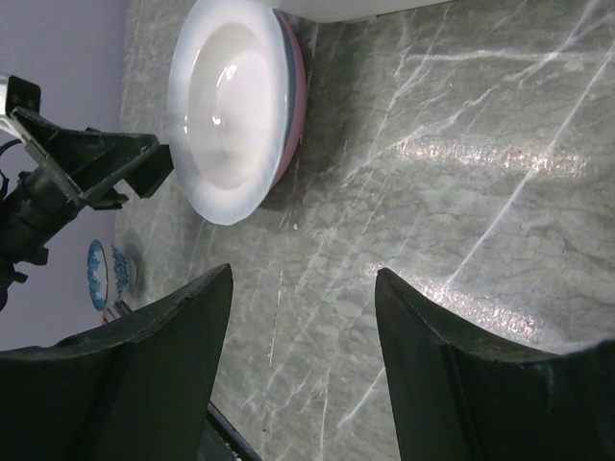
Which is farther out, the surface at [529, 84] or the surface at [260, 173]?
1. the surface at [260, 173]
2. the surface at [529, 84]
1.

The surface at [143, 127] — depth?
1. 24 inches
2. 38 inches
1.

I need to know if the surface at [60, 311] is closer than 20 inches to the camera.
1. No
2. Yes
1.

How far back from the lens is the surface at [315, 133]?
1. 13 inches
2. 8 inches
1.

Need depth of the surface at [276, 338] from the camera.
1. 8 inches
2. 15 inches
2.

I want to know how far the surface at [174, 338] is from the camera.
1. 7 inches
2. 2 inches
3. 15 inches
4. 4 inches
4.

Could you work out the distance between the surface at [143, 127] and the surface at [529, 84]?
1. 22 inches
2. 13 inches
1.

